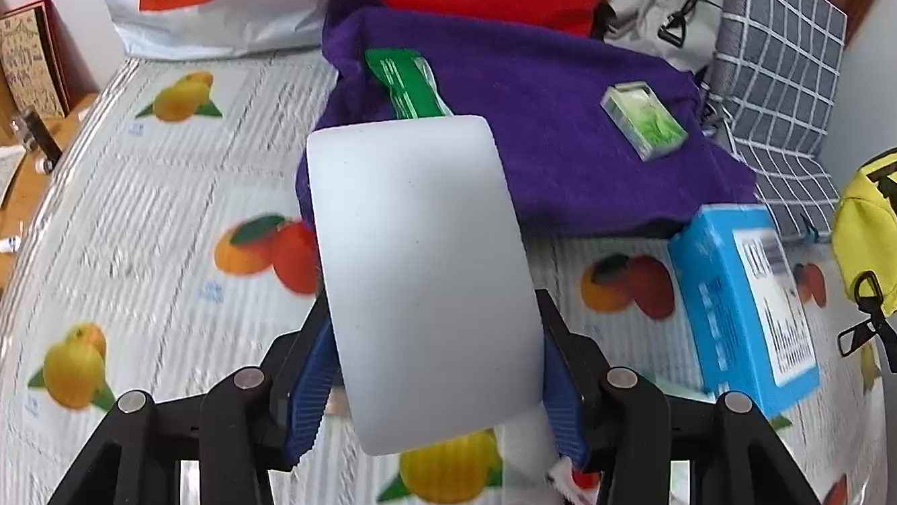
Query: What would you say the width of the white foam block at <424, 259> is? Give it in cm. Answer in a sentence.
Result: The width across the white foam block at <424, 259> works out to 4.8 centimeters.
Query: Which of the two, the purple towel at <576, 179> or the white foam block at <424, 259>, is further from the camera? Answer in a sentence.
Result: When the purple towel at <576, 179> and the white foam block at <424, 259> are compared by camera distance, the farther is the purple towel.
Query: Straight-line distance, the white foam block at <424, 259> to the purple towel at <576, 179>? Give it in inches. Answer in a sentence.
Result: The estimated distance from the purple towel at <576, 179> to the white foam block at <424, 259> is 9.7 inches.
